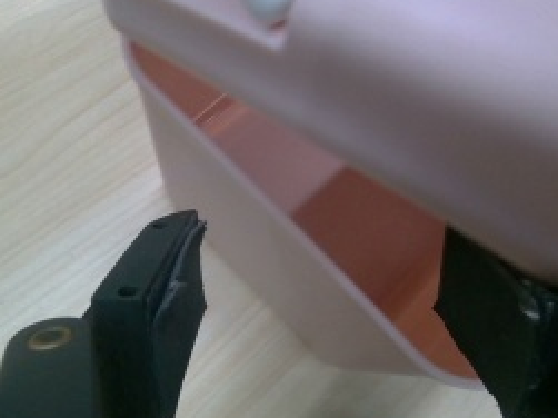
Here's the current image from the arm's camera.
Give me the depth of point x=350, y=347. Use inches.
7.5 inches.

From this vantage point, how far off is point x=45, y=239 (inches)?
9.6 inches.

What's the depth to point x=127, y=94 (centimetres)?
27.5 centimetres.

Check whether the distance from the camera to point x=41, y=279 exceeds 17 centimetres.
Yep.

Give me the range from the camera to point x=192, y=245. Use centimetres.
9.2 centimetres.

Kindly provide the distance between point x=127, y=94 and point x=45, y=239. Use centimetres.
9.2 centimetres.

